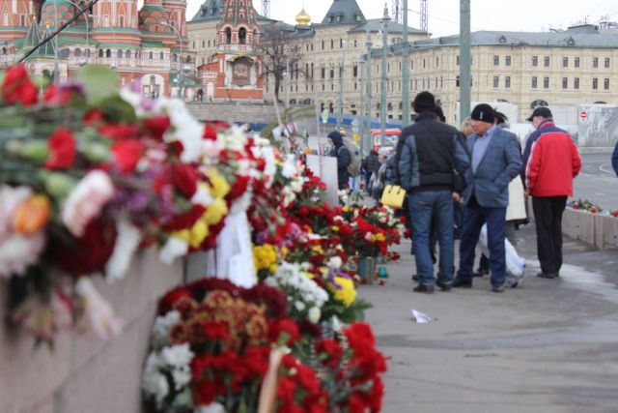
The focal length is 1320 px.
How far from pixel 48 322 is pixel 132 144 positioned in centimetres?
57

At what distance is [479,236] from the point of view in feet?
44.3

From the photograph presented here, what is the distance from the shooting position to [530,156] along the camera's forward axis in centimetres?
1441

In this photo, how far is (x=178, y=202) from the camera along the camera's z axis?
133 inches

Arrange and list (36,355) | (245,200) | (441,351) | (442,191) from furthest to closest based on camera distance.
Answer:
(442,191) → (441,351) → (245,200) → (36,355)

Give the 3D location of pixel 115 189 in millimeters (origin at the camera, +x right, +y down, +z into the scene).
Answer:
(-430, -39, 2928)

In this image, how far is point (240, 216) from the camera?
6352 millimetres

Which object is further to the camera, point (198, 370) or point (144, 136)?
point (198, 370)

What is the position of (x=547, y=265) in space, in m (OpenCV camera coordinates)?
(2.59, 0.64, 14.32)

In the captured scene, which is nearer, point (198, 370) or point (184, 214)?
point (184, 214)

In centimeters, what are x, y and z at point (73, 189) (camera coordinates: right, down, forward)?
(-52, -4, 289)

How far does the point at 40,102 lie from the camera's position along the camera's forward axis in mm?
3605

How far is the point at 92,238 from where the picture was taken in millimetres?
2992

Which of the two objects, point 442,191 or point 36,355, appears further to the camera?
point 442,191

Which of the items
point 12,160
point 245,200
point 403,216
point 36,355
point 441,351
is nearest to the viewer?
point 12,160

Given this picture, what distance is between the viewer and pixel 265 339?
516 centimetres

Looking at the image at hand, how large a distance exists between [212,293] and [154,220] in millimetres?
2283

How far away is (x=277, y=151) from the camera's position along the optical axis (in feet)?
30.7

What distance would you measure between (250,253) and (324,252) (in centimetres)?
251

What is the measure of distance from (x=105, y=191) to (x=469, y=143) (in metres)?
10.9

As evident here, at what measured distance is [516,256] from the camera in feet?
43.8

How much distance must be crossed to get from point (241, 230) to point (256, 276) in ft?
1.66

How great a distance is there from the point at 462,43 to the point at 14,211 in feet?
62.2
